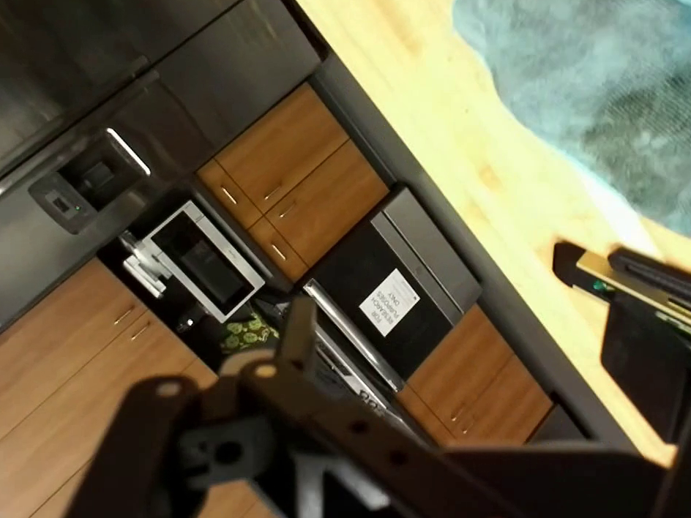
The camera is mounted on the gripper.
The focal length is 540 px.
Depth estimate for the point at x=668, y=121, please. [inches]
Somewhere near 10.3 inches.
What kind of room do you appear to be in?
It looks like a kitchen with wooden cabinets and appliances.
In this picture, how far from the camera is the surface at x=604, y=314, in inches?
The camera is 18.9 inches from the surface at x=604, y=314.
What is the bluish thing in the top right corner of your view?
It is a piece of blue-grey cloth or mesh-like fabric.
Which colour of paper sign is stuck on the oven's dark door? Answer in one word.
White
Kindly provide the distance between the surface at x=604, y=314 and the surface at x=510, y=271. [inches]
The distance is about 4.3 inches.
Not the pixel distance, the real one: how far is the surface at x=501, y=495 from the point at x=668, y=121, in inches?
Somewhere around 9.8 inches.
